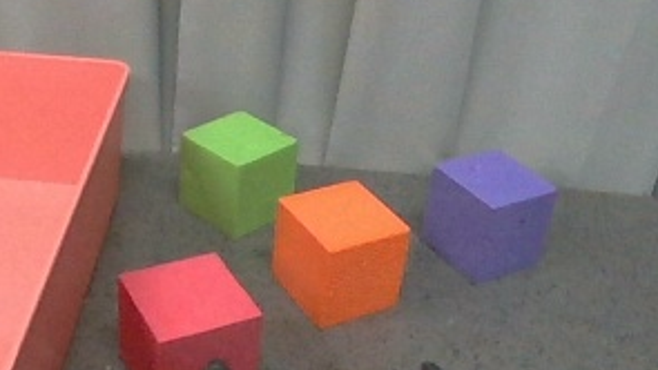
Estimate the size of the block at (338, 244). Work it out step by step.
Real size ≈ 8.3 cm
Endpoints: (325, 189), (357, 316)
Size in pixels = √((357 - 325)² + (316 - 189)²) = 131 px
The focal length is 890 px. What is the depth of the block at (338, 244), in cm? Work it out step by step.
Depth = focal length · real size / size in pixels = 890 · 8.3 / 131 = 56.4 cm
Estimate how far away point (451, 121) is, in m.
0.693
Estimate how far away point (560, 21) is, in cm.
64.4
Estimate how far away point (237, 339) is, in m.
0.466
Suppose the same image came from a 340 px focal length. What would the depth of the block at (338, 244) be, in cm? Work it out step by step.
Depth = focal length · real size / size in pixels = 340 · 8.3 / 131 = 21.5 cm
